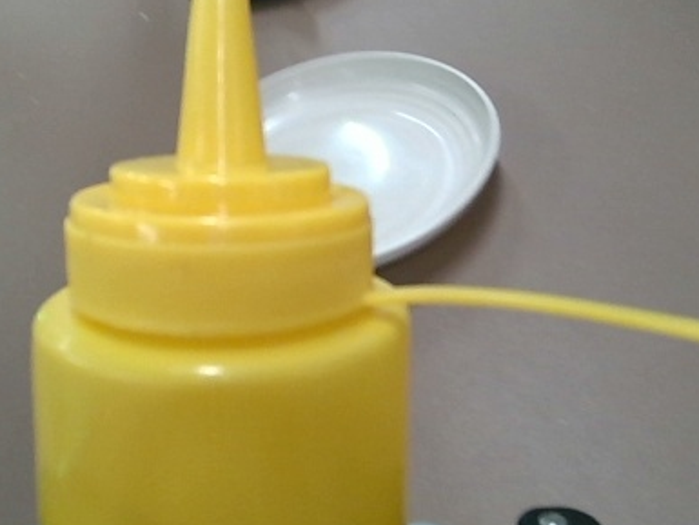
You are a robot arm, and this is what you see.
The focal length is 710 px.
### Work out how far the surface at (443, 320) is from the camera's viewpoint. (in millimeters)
Maybe 349 millimeters.

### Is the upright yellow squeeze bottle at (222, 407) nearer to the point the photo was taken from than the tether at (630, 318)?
Yes

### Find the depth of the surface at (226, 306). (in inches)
3.3 inches, roughly.

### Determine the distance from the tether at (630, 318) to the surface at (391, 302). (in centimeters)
I'd say 25.5 centimeters.

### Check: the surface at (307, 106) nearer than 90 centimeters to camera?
Yes

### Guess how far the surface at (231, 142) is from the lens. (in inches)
Somewhere near 3.5 inches.

